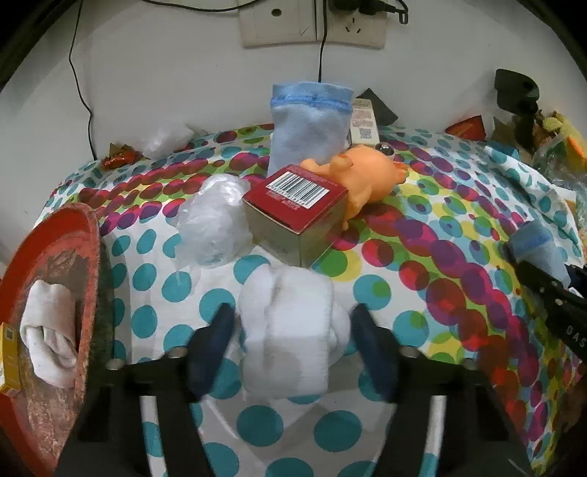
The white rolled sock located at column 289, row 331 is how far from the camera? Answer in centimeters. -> 7.9
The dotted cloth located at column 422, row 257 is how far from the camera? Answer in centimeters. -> 14.3
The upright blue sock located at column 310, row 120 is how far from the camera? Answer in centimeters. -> 13.6
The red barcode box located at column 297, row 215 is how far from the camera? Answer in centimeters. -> 11.2
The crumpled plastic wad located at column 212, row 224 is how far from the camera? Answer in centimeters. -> 13.2
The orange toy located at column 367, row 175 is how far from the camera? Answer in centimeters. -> 14.0
